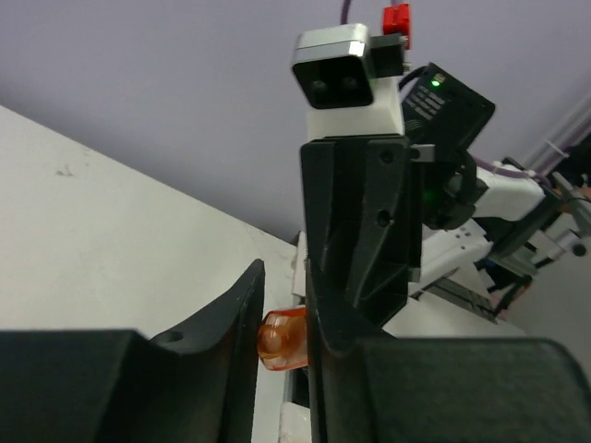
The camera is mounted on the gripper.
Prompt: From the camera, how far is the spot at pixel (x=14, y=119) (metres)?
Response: around 0.632 m

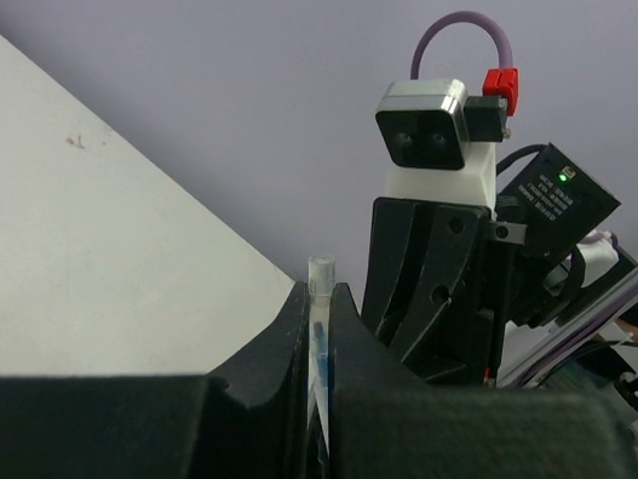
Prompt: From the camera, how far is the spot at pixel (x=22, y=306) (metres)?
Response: around 0.423 m

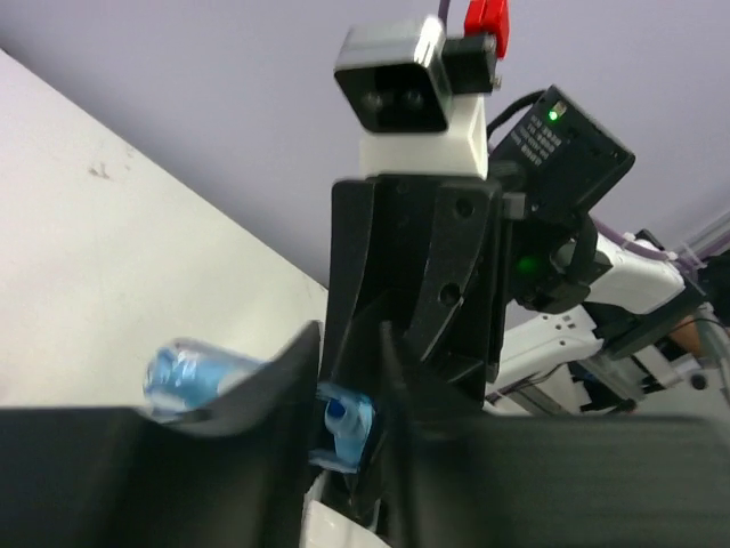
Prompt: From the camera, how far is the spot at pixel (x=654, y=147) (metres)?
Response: around 0.602 m

